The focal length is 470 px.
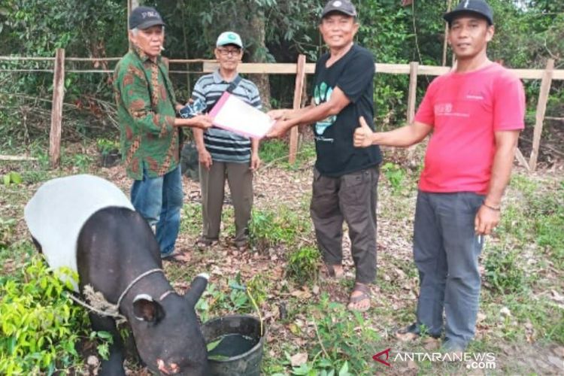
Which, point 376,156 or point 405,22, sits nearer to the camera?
point 376,156

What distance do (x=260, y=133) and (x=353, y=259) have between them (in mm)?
1317

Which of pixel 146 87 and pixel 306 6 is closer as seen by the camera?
pixel 146 87

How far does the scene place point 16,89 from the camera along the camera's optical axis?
30.1 ft

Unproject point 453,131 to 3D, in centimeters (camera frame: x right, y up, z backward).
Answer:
(106, 35, -291)

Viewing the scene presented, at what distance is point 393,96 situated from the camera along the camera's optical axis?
31.6 feet

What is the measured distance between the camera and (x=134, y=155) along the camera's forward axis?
12.5ft

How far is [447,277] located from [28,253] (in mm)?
3868

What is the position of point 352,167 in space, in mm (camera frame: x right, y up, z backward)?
(550, 162, -3693)

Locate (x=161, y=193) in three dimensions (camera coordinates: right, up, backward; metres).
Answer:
(-1.03, -0.05, -4.01)

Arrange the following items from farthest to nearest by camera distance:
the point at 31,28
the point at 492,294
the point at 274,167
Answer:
the point at 31,28
the point at 274,167
the point at 492,294

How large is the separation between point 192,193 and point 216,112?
316 cm

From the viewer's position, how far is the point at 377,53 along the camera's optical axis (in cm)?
1045

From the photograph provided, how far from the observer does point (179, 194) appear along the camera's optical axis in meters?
4.38

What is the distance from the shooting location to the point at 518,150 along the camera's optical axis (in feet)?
28.4

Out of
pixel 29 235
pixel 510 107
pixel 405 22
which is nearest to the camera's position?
pixel 510 107

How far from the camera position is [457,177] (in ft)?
9.58

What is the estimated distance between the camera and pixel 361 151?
3672mm

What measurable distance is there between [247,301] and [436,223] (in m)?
1.57

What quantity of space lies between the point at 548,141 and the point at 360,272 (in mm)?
7302

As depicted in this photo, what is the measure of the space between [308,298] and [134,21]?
8.53 ft

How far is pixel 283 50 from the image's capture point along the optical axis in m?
10.7
